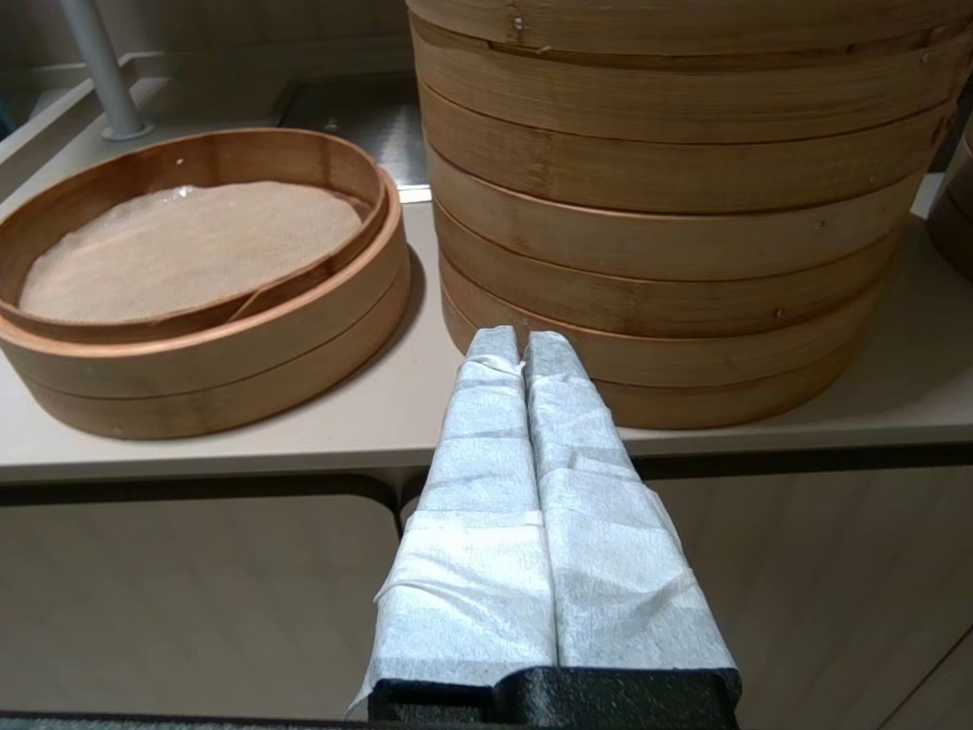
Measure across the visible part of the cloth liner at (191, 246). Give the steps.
True span: about 23.5 cm
Edge pixels: (22, 287), (353, 207)
Span in pixels = sqrt((353 - 22)^2 + (287 - 207)^2) = 341 px
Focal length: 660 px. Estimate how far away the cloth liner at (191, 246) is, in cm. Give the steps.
Depth = focal length * true span / span in pixels = 660 * 23.5 / 341 = 45.5 cm
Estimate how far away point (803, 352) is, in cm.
33.7
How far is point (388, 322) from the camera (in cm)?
43.0
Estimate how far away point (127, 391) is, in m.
0.361
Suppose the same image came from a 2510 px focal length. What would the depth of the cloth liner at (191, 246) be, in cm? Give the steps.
Depth = focal length * true span / span in pixels = 2510 * 23.5 / 341 = 173.0 cm
